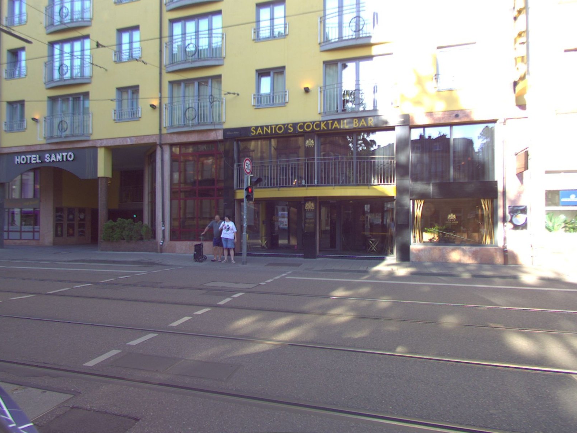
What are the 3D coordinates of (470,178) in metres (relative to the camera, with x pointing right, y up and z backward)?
(6.56, 1.34, -13.14)

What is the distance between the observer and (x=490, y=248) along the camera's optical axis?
41.3 ft

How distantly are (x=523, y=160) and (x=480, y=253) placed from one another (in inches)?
129

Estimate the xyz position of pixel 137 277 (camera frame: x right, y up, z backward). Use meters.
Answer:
(-4.13, -1.62, -9.78)

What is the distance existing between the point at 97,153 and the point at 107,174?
3.53ft

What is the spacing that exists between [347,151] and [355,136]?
25.3 inches

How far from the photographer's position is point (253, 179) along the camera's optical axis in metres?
12.9

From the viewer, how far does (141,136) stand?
16417mm

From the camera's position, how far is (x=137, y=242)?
16.5 m

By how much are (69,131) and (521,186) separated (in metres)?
19.7

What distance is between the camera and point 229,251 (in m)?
13.3

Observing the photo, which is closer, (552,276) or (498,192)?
(552,276)

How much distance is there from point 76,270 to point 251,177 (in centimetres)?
642

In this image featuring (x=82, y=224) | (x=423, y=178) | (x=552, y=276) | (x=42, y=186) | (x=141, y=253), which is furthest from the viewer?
(x=82, y=224)

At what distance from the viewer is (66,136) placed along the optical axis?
17362 millimetres

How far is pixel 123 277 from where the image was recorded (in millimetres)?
9841

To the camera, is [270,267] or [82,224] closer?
[270,267]

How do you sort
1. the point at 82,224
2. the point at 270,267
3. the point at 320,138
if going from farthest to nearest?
1. the point at 82,224
2. the point at 320,138
3. the point at 270,267

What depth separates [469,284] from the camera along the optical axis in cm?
903

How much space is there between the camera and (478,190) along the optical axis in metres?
12.8

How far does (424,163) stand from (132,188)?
73.0 ft

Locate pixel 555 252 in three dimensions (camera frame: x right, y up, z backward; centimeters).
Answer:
(884, -116, -1206)

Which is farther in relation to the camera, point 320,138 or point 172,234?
point 172,234
